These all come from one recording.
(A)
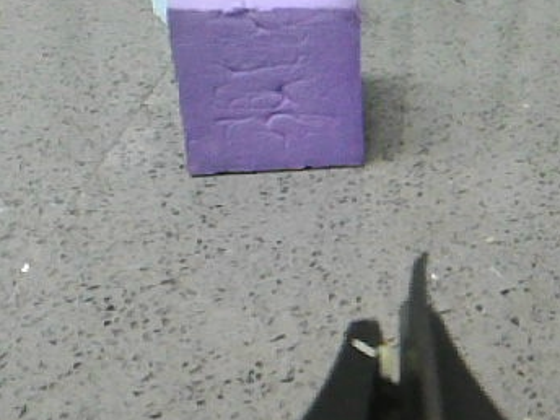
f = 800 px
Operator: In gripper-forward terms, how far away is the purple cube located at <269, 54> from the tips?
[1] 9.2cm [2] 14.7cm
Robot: 2
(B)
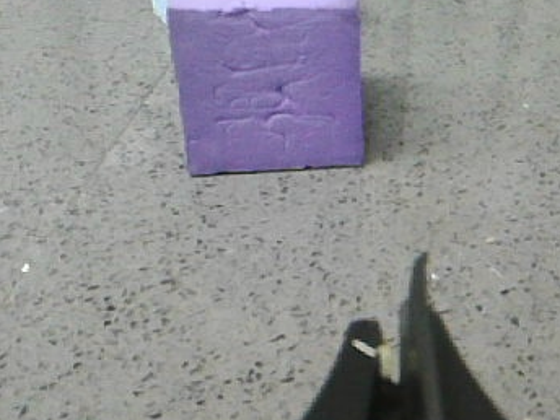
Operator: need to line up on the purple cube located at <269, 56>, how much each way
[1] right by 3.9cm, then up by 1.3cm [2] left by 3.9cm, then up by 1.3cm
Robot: 2
